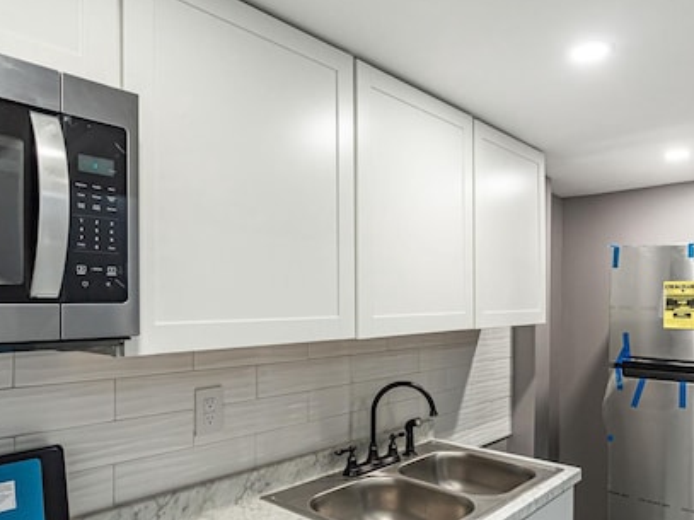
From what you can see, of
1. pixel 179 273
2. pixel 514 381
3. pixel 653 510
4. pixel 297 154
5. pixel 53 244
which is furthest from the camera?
pixel 514 381

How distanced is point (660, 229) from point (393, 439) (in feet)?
6.90

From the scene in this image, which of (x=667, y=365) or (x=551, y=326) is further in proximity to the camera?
(x=551, y=326)

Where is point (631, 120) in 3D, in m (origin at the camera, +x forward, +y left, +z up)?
(1.99, -1.08, 0.53)

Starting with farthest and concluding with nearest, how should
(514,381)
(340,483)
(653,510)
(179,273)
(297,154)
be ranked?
(514,381), (653,510), (340,483), (297,154), (179,273)

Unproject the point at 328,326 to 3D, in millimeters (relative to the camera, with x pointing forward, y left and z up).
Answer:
(1435, 46, -178)

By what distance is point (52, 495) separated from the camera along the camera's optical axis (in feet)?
3.84

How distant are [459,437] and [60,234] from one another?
1.97 meters

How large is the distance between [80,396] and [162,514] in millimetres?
365

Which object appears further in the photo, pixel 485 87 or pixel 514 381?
pixel 514 381

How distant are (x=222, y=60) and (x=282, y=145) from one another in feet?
0.73

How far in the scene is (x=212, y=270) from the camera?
1.20m

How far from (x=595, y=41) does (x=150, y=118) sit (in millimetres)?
1135

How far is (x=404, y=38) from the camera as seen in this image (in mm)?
1476

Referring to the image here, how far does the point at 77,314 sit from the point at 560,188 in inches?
111

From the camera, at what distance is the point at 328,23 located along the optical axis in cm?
142

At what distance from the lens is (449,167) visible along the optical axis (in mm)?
1867

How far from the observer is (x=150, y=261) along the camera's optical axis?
109cm

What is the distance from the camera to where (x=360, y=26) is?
1427mm

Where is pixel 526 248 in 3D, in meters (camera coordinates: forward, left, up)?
(2.28, -0.78, 0.05)

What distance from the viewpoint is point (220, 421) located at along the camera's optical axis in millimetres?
1525

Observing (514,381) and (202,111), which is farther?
(514,381)

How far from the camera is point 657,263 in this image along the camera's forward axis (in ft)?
7.43
